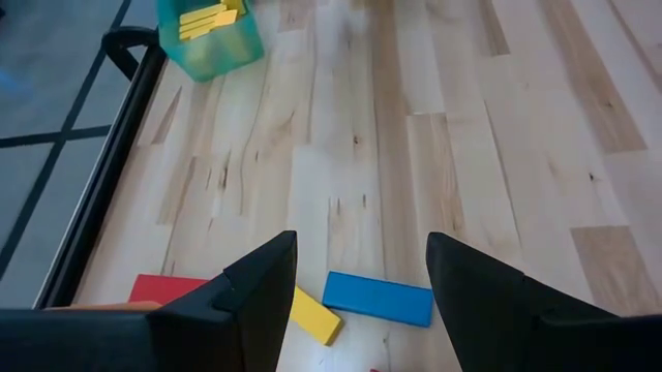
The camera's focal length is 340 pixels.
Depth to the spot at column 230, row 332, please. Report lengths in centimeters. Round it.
5 centimetres
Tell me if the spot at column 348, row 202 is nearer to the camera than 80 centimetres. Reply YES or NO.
YES
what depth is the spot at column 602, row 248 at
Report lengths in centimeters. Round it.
28 centimetres
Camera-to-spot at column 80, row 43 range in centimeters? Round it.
224 centimetres
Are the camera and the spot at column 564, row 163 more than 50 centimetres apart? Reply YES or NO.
NO
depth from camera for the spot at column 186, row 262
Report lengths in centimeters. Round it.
35 centimetres
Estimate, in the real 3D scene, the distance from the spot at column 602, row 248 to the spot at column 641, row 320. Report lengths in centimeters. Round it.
31 centimetres
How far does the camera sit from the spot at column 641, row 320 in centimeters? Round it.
4 centimetres
